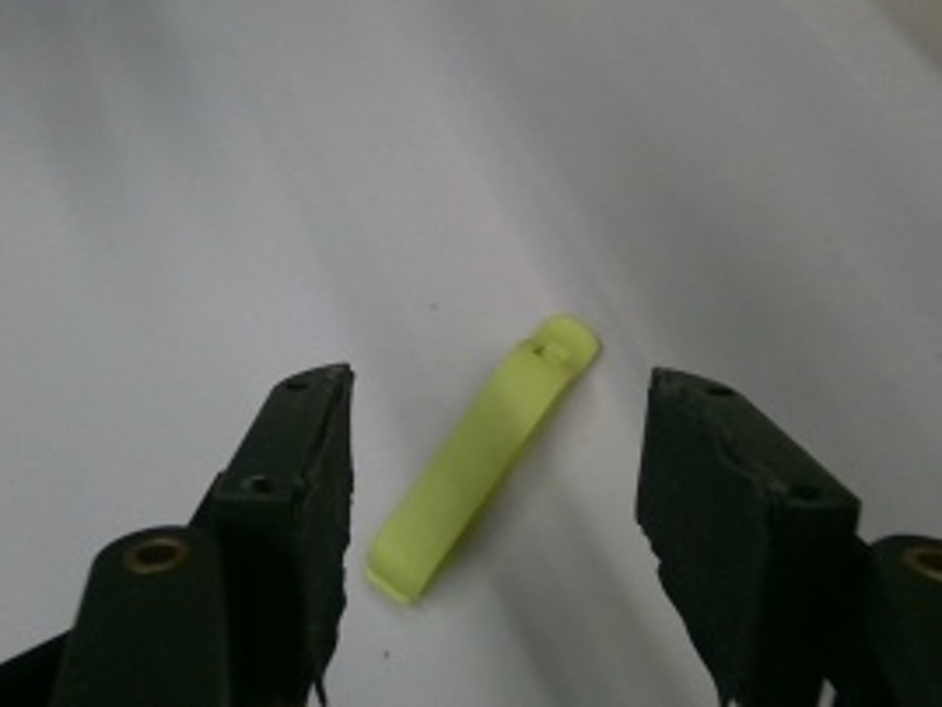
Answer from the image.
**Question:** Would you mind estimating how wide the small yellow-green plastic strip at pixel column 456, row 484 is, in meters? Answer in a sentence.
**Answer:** The span of the small yellow-green plastic strip at pixel column 456, row 484 from edge to edge is 0.013m.

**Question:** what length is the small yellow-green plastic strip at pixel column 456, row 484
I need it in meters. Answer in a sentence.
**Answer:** At full length, the small yellow-green plastic strip at pixel column 456, row 484 measures close to 0.069m.

